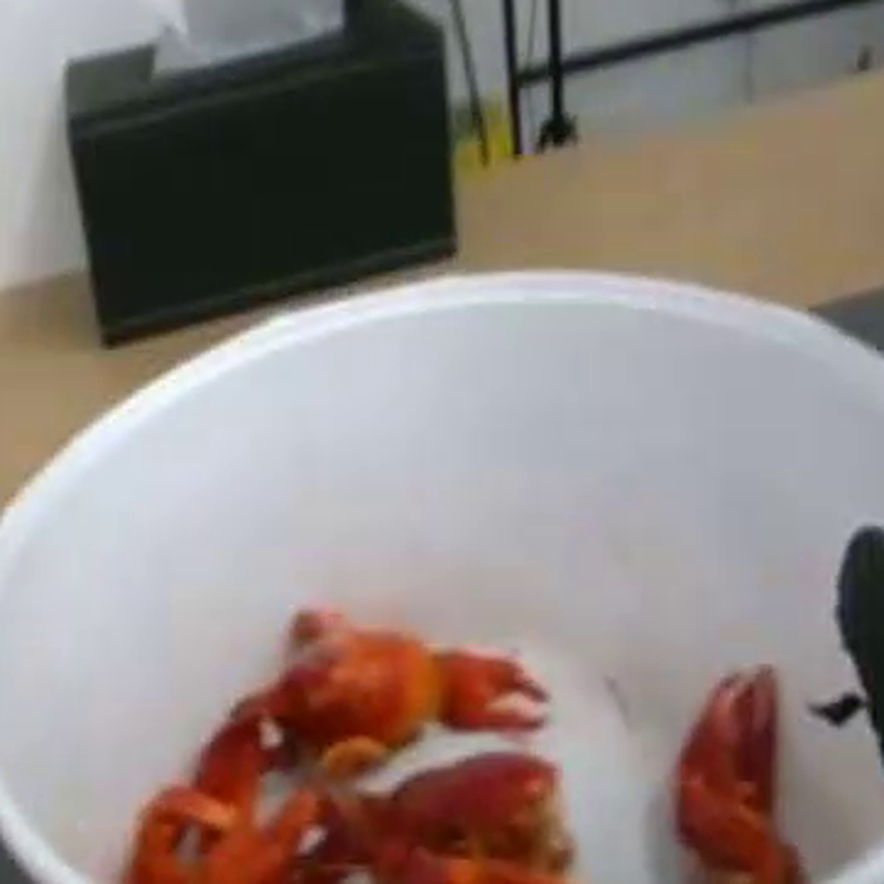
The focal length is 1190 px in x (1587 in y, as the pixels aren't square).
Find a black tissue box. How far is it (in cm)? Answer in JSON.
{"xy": [268, 177], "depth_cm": 63.0}
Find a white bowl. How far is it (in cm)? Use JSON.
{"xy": [603, 471], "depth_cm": 34.5}
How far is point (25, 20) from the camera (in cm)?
70.4
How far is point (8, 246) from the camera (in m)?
0.747
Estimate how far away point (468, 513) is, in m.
0.363
